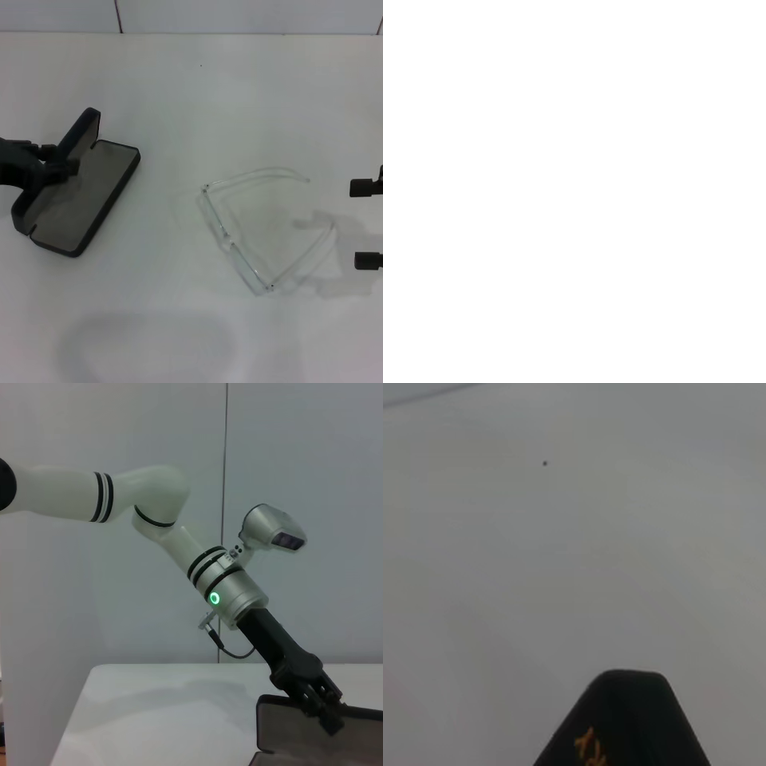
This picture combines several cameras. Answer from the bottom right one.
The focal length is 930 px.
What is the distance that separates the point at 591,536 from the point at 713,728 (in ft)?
0.342

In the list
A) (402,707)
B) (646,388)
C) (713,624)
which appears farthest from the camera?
(646,388)

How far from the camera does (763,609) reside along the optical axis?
379mm

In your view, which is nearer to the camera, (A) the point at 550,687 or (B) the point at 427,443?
(A) the point at 550,687

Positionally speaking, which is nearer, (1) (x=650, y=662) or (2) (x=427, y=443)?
(1) (x=650, y=662)

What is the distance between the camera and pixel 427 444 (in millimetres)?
419

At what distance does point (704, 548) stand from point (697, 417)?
0.368ft

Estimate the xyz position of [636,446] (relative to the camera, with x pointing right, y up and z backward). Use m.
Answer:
(0.031, 0.063, -0.454)

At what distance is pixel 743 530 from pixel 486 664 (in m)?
0.151

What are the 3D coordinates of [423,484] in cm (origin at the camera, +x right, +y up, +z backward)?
(-6.5, 3.9, -39.6)

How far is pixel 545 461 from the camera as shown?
0.428 metres

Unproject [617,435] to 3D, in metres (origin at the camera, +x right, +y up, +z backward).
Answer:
(0.021, 0.069, -0.459)

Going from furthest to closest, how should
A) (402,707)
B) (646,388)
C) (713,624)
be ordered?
(646,388) > (713,624) > (402,707)

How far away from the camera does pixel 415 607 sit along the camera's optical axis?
13.32 inches

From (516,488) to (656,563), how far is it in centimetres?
7.1

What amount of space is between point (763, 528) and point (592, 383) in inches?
5.17

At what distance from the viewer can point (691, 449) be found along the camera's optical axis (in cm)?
46.3

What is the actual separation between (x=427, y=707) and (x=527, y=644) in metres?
0.047

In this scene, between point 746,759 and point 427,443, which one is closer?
point 746,759

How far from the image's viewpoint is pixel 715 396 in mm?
509

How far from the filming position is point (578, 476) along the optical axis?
424mm

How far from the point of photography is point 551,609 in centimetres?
35.3

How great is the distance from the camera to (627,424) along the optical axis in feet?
1.537
